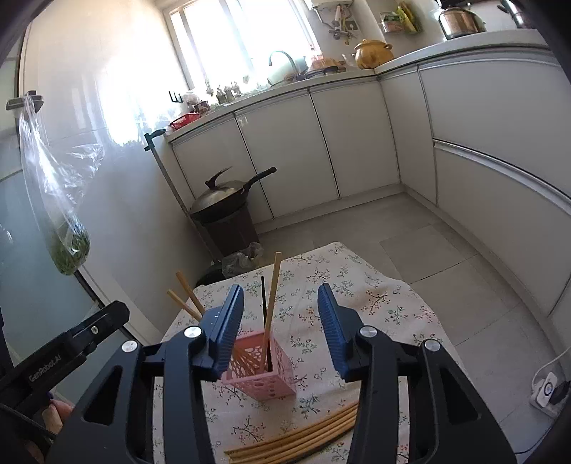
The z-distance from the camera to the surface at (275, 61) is 1.1 m.
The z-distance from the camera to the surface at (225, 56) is 1.3 m.
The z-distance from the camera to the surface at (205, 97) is 1.4 m.
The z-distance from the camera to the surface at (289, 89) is 0.9 m.
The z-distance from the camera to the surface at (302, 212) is 1.3 m.
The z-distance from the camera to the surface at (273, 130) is 1.0 m.
